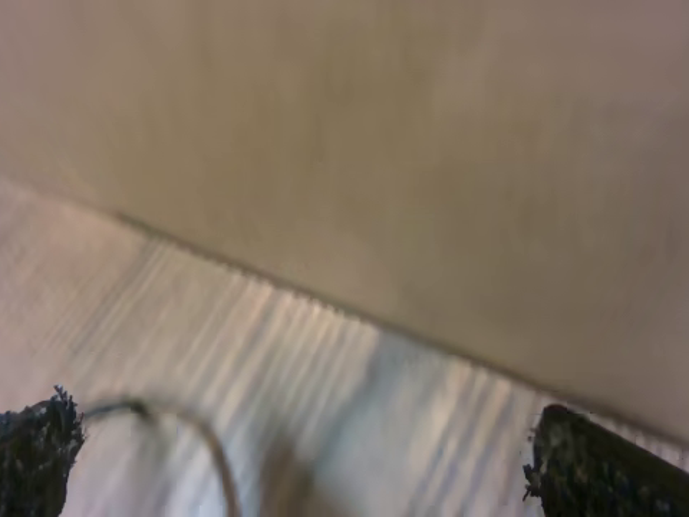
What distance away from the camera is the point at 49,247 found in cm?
22.8

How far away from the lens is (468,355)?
0.173m

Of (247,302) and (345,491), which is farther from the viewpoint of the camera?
(247,302)

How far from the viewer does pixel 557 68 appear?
0.213ft

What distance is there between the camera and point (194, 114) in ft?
0.372

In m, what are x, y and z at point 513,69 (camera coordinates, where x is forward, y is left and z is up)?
(0.068, -0.024, 0.027)

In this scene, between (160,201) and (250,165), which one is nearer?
(250,165)

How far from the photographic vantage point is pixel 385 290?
15.6 cm

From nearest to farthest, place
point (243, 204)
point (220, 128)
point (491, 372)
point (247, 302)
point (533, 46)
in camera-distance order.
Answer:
point (533, 46)
point (220, 128)
point (243, 204)
point (491, 372)
point (247, 302)

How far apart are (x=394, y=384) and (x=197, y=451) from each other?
78mm

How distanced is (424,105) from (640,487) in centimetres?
6.7

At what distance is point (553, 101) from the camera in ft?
0.228

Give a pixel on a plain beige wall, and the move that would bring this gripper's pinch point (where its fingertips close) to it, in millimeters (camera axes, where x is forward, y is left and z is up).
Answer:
[431, 144], offset (-7, -23, 56)

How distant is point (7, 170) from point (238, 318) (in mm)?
165

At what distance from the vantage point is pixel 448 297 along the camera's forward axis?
0.141 m

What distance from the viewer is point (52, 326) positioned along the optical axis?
0.672 ft

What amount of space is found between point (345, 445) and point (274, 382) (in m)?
0.036

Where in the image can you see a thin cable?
(207, 440)

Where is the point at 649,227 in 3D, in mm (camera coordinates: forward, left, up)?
(83, -52, 5)
